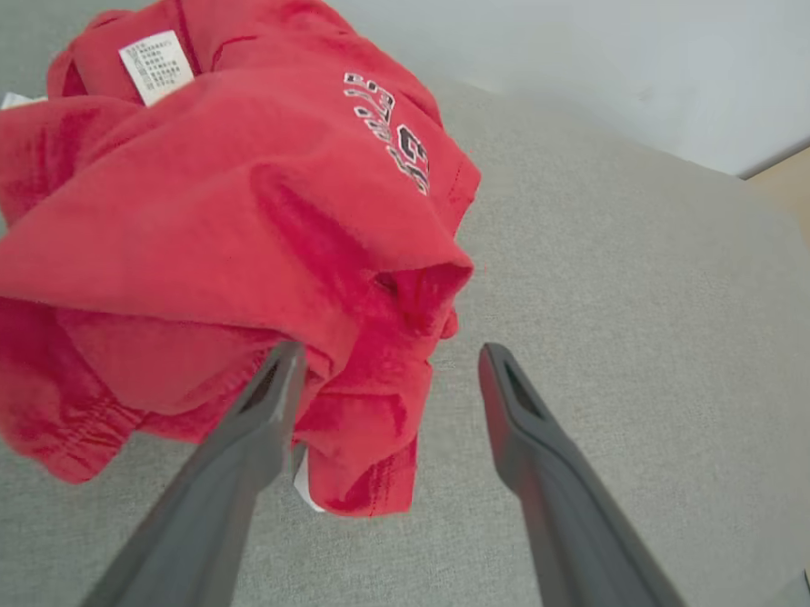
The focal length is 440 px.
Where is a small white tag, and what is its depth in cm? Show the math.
Pixel: (156, 64)
Endpoints: (132, 78), (183, 53)
Apparent span = sqrt((183 - 132)**2 + (78 - 53)**2) = 57 px
Actual span ~ 1.9 cm
Distance from the camera = focal length * actual span / apparent span = 440 * 1.9 / 57 = 14.7 cm
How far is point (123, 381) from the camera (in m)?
0.12
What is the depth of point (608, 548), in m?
0.06
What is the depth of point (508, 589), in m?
0.23
